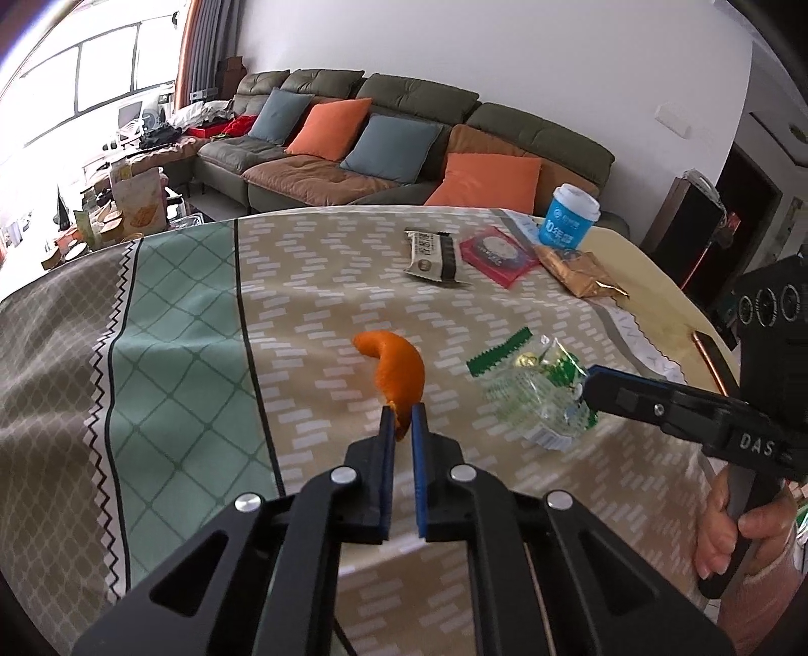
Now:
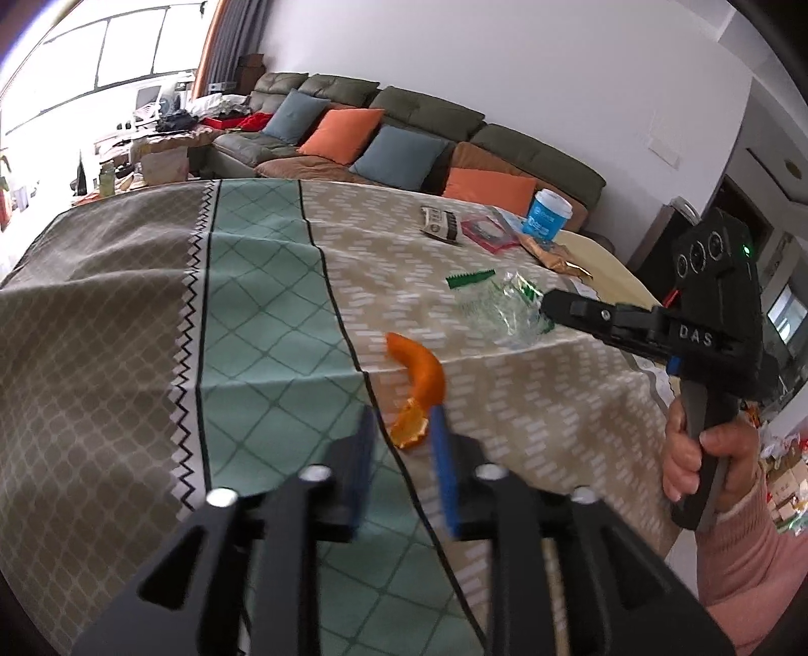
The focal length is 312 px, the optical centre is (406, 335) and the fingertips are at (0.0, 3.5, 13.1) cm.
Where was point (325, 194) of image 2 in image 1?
[270, 236]
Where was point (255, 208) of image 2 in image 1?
[178, 277]
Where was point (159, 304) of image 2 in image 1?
[72, 468]
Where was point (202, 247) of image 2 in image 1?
[104, 371]
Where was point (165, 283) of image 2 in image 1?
[69, 443]
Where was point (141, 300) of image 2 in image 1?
[55, 463]
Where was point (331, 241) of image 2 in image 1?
[271, 321]
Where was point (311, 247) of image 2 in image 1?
[238, 344]
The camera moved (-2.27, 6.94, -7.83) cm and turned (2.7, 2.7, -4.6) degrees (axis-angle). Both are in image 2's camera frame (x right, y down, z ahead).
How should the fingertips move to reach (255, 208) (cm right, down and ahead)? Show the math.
Match in image 1: (178, 277)
Lens distortion: too large to triangulate
Depth ≈ 23.5 cm
Right of the camera ≈ -13.3 cm
Down from the camera ≈ -11.2 cm
From the fingertips = (right, down, depth) - fingertips = (-13.3, -11.2, 23.5) - (0.0, 3.5, 13.1) = (-13.3, -14.7, 10.4) cm
Would the fingertips close on that exact spot? no
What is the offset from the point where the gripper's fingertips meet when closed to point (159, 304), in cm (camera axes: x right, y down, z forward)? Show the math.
Match in image 1: (72, 468)
Lens distortion: too large to triangulate
Depth ≈ 13.3 cm
Right of the camera ≈ -13.8 cm
Down from the camera ≈ -1.8 cm
From the fingertips = (right, down, depth) - fingertips = (-13.8, -1.8, 13.3) - (0.0, 3.5, 13.1) = (-13.8, -5.3, 0.2) cm
Would the fingertips close on that exact spot? no
